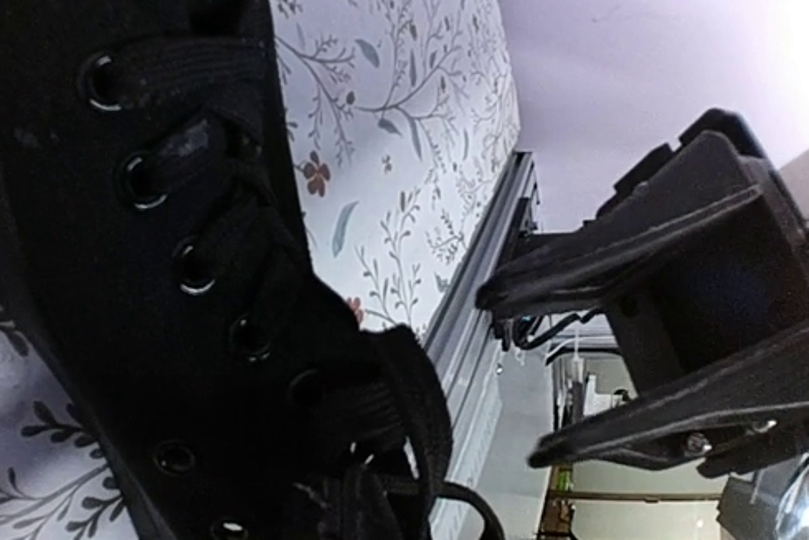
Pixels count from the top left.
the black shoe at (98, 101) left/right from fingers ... Left 3.6 centimeters
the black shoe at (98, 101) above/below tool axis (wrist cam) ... Up 6.8 centimeters
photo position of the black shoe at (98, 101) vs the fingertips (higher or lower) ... Higher
